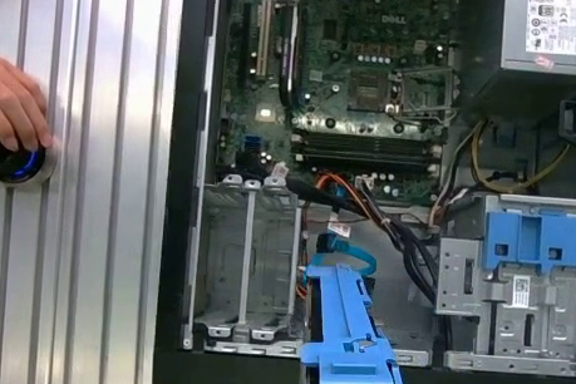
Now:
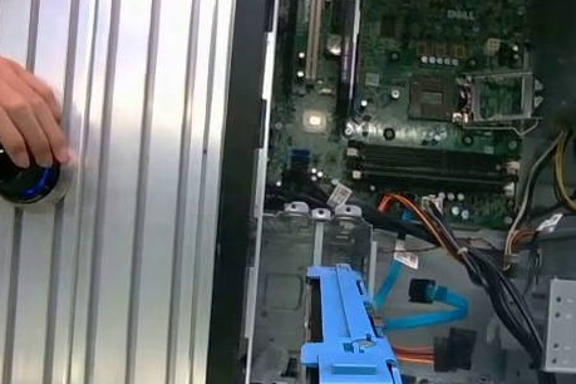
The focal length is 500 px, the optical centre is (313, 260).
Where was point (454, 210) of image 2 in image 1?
[386, 188]
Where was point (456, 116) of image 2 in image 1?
[388, 107]
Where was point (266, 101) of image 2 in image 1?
[207, 91]
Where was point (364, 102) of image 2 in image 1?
[308, 95]
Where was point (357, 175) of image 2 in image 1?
[299, 157]
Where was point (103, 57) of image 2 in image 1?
[83, 56]
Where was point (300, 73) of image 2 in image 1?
[252, 70]
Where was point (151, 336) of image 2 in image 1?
[124, 299]
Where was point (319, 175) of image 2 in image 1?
[268, 158]
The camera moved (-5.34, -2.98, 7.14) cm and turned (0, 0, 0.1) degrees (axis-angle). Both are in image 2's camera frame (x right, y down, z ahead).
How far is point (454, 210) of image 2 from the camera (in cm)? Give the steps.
In image 1: (386, 188)
Lens distortion: small
With the camera's turn undone = (386, 188) rotated by (0, 0, -0.1) degrees = (386, 188)
Parallax in x = 386 - 454 = -68 px
Pixels from centre = 386 - 313 = 73 px
Depth = (focal length × move right - pixels from centre × move ahead) / parallax = (500 × (-5.34) - 73 × 7.14) / (-68) = (-2670 - 521.22) / (-68) = -3191.22 / (-68) = 46.9 cm
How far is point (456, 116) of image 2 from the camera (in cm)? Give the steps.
In image 1: (388, 107)
Lens distortion: small
With the camera's turn undone = (388, 107) rotated by (0, 0, -0.1) degrees = (388, 107)
Parallax in x = 388 - 456 = -68 px
Pixels from centre = 388 - 313 = 75 px
Depth = (focal length × move right - pixels from centre × move ahead) / parallax = (500 × (-5.34) - 75 × 7.14) / (-68) = (-2670 - 535.5) / (-68) = -3205.5 / (-68) = 47.1 cm
